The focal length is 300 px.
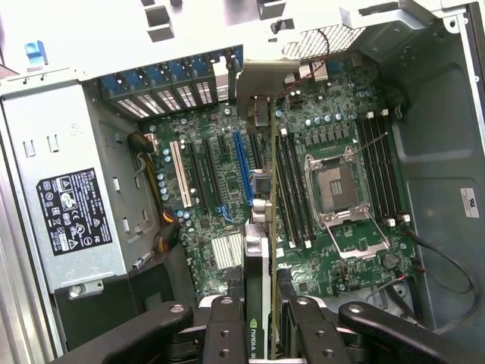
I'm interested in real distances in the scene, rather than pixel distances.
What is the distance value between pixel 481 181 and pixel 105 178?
342 millimetres

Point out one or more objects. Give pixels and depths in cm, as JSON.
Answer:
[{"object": "gpu", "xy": [257, 250], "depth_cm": 13.5}]

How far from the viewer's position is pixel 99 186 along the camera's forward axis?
24.8 cm

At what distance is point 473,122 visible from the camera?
0.263 m

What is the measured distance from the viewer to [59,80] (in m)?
0.243

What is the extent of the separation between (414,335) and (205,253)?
1.087ft

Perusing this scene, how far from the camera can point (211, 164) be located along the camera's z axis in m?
0.392

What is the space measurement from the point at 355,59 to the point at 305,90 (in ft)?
0.232

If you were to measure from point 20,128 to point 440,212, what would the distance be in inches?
17.12

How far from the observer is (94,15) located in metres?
0.406

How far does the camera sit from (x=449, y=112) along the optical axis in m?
0.298

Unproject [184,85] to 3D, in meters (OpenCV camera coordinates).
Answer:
(-0.057, -0.100, 0.299)

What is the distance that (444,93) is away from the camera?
299mm

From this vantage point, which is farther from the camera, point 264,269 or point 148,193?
point 148,193

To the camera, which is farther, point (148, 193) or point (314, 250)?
point (314, 250)

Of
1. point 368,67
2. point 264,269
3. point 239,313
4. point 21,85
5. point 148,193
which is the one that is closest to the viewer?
point 239,313

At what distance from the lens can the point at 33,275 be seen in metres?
0.245

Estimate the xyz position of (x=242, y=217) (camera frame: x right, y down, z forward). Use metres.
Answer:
(0.001, 0.042, 0.397)
